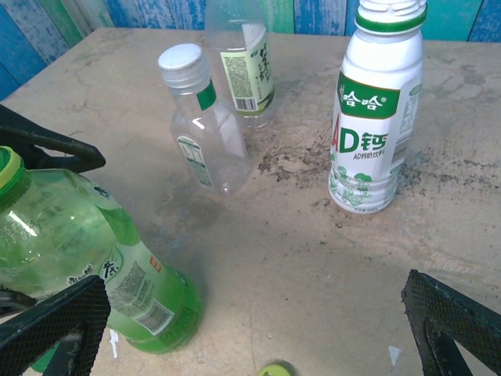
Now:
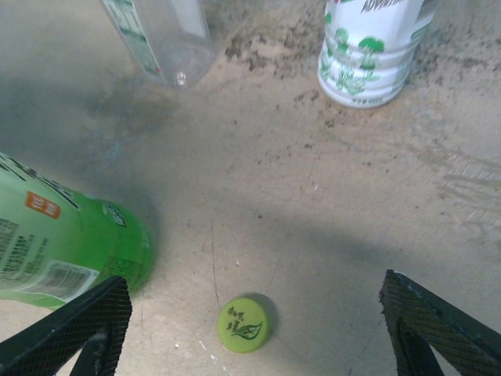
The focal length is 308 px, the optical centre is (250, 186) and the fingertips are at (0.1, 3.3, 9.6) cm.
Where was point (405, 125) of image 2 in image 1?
[397, 227]
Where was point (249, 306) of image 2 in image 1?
[280, 372]
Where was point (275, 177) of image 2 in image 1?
[298, 267]
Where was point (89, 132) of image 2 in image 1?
[156, 228]
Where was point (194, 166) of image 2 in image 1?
[236, 257]
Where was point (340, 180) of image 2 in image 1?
[348, 271]
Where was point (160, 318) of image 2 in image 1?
out of view
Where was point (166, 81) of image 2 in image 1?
[214, 190]
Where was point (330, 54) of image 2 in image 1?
[336, 178]
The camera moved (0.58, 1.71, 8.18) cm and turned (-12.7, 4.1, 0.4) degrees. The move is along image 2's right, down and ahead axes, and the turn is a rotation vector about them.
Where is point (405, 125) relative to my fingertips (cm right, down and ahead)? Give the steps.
Match in image 1: (397, 227)
Lens distortion: small
Without the rotation = (397, 227) rotated by (12.7, -4.1, -0.4) degrees = (370, 157)
Shift in x = 370 − 405 = -35 px
Pixels from centre = 370 − 250 = 120 px
Depth = (focal length × move right − pixels from centre × move ahead) ÷ shift = (308 × 0.58 − 120 × 8.18) ÷ (-35) = (178.64 − 981.6) ÷ (-35) = -802.96 ÷ (-35) = 22.9 cm
Right of the camera ≈ 11.7 cm
Down from the camera ≈ -4.5 cm
From the fingertips = (right, down, depth) − fingertips = (11.7, -4.5, 22.9) − (0.1, 3.3, 9.6) = (11.6, -7.8, 13.3) cm
Between the fingers? no
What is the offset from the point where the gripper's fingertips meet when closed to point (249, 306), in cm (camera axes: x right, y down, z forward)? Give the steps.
Match in image 1: (280, 372)
Lens distortion: small, but the point shifts too little to triangulate reliably
Estimated depth ≈ 17.7 cm
Right of the camera = (x − centre x) × depth ÷ focal length = (249 − 250) × 17.7 ÷ 308 = -0.1 cm
Down from the camera = (y − centre y) × depth ÷ focal length = (306 − 186) × 17.7 ÷ 308 = 6.9 cm
From the fingertips = (right, down, depth) − fingertips = (-0.1, 6.9, 17.7) − (0.1, 3.3, 9.6) = (-0.2, 3.6, 8.1) cm
Between the fingers? no
